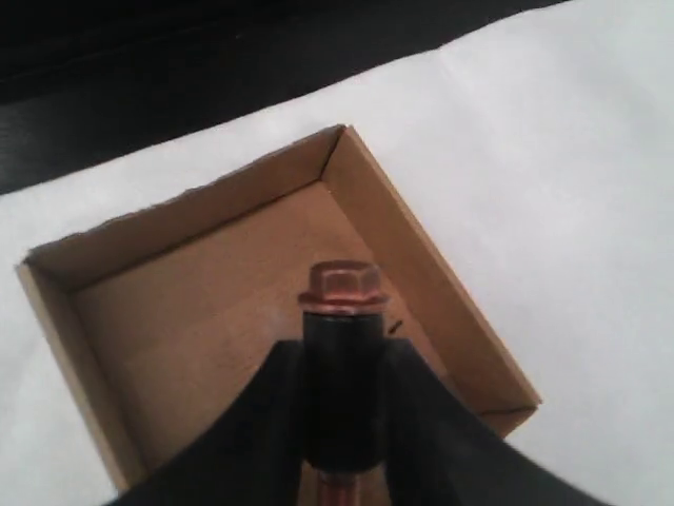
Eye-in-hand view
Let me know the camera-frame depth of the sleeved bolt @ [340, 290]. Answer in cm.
10.7 cm
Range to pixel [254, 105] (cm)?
25.9 cm
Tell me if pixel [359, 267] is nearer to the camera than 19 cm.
yes
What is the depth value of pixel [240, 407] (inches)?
3.4 in
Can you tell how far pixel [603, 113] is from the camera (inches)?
12.3 in
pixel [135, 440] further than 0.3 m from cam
no
